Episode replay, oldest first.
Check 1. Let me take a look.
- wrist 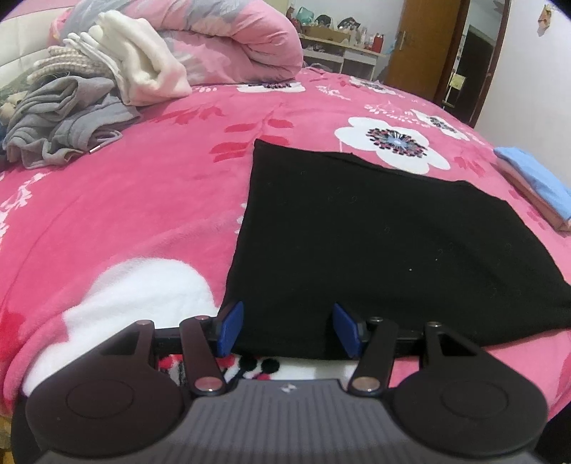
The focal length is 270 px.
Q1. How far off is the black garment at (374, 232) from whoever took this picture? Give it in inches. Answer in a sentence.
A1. It's roughly 9.1 inches from the lens.

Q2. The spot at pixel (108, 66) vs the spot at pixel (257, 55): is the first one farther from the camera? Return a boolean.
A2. false

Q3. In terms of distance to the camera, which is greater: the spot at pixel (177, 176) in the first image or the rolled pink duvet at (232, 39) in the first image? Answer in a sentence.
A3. The rolled pink duvet at (232, 39) in the first image lies farther out.

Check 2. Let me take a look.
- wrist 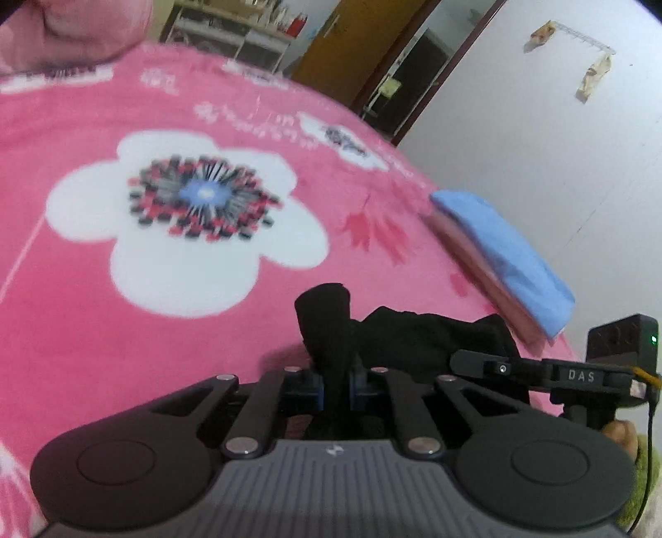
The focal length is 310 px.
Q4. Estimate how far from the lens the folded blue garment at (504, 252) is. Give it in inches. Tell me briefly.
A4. Depth: 16.1 inches.

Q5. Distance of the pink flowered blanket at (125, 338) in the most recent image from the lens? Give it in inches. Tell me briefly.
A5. Approximately 4.9 inches.

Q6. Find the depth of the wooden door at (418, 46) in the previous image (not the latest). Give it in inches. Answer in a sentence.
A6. I'd say 66.1 inches.

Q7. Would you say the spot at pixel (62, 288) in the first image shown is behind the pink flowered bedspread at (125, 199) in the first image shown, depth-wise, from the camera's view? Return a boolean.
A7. false

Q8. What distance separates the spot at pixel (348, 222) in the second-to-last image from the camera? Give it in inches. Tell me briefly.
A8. 9.3 inches.

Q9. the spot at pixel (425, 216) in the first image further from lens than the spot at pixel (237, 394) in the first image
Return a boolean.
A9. true

